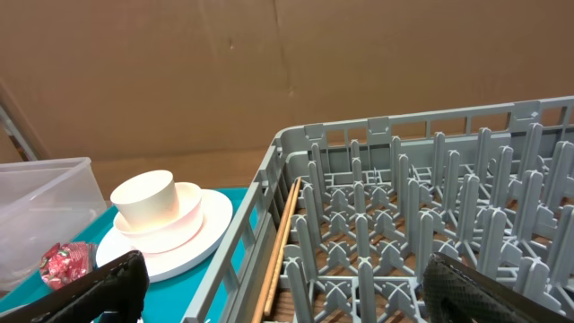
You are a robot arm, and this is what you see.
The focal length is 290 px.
Question: If this photo were printed as a transparency, would the cup appear on the left or right when viewed face-down?
Answer: right

Question: The red wrapper should sit in the middle of the final image. Adding canvas is not allowed, only trimming: which side, right or left?
Answer: right

